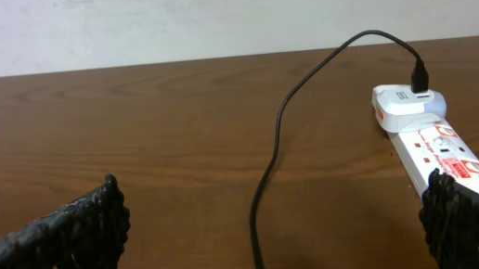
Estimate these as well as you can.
(1) Slicing the image top to bottom at a point between the socket at (435, 144) and the charger at (277, 144), would the charger at (277, 144) be in the left or right half? Answer in JSON.
Solution: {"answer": "left"}
(2) Starting at the charger at (277, 144) and applying the offset to the socket at (435, 144) twice, on which side of the socket at (435, 144) do you land, left or right? Answer in JSON.
Solution: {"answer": "right"}
